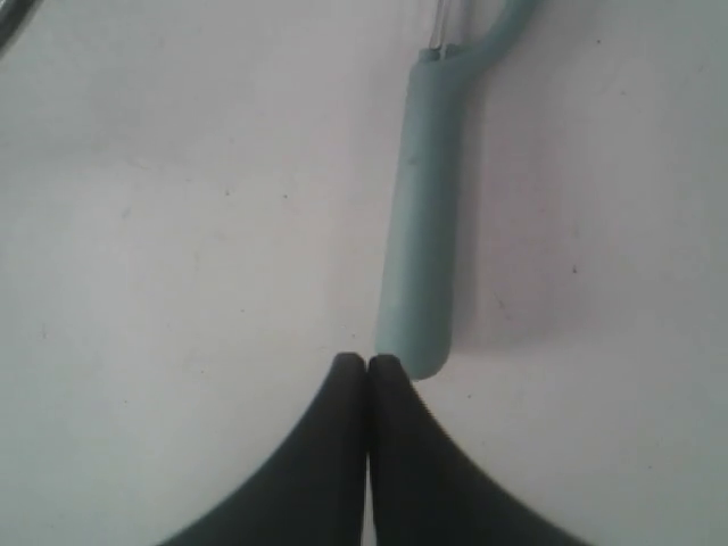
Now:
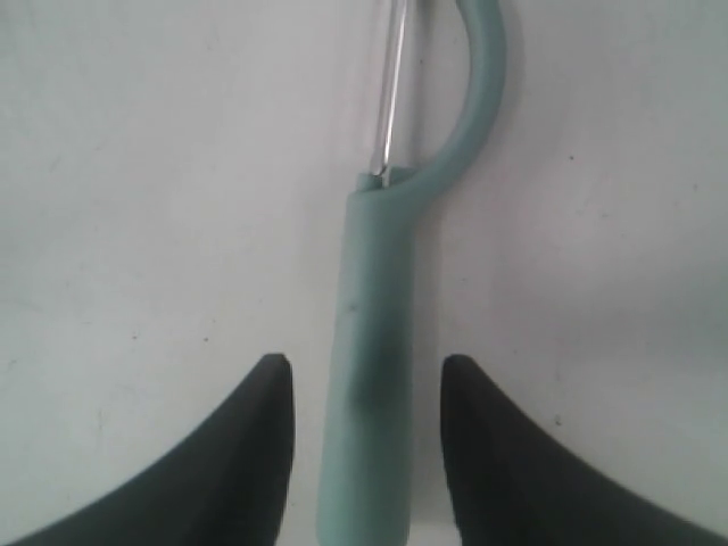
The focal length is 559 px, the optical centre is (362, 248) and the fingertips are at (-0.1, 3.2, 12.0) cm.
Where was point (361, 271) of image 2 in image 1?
[421, 129]
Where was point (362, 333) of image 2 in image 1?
[420, 182]
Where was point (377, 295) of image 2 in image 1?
[433, 150]
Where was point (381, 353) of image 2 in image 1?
[437, 195]
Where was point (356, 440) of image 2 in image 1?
[416, 258]
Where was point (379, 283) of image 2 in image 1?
[435, 140]
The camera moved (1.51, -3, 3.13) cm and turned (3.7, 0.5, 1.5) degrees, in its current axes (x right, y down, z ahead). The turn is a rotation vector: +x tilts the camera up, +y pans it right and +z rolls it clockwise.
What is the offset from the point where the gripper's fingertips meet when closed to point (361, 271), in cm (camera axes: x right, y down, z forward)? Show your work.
In image 1: (421, 129)
Lens distortion: small
With the camera's turn undone = (421, 129) rotated by (-3.7, -0.5, -1.5) degrees = (413, 165)
Disparity in y = 165 - 271 = -106 px
Pixels from centre = 165 - 248 = -83 px
Depth = (focal length * move down - pixels from centre * move ahead) / disparity = (559 * (-3) - (-83) * 3.13) / (-106) = (-1677 - (-259.79)) / (-106) = -1417.21 / (-106) = 13.4 cm
Right of the camera = (x - centre x) * depth / focal length = (361 - 362) * 13.4 / 559 = 0.0 cm
Down from the camera = (y - centre y) * depth / focal length = (271 - 248) * 13.4 / 559 = 0.6 cm
From the fingertips = (right, down, depth) - fingertips = (0.0, 0.6, 13.4) - (-0.1, 3.2, 12.0) = (0.1, -2.6, 1.4) cm
Between the fingers? no
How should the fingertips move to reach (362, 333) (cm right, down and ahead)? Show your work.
In image 1: (420, 182)
Lens distortion: small
With the camera's turn undone = (420, 182) rotated by (-3.7, -0.5, -1.5) degrees = (413, 217)
Disparity in y = 217 - 333 = -116 px
Pixels from centre = 217 - 248 = -31 px
Depth = (focal length * move down - pixels from centre * move ahead) / disparity = (559 * (-3) - (-31) * 3.13) / (-116) = (-1677 - (-97.03)) / (-116) = -1579.97 / (-116) = 13.6 cm
Right of the camera = (x - centre x) * depth / focal length = (362 - 362) * 13.6 / 559 = 0.0 cm
Down from the camera = (y - centre y) * depth / focal length = (333 - 248) * 13.6 / 559 = 2.1 cm
From the fingertips = (right, down, depth) - fingertips = (0.0, 2.1, 13.6) - (-0.1, 3.2, 12.0) = (0.1, -1.1, 1.6) cm
Between the fingers? no
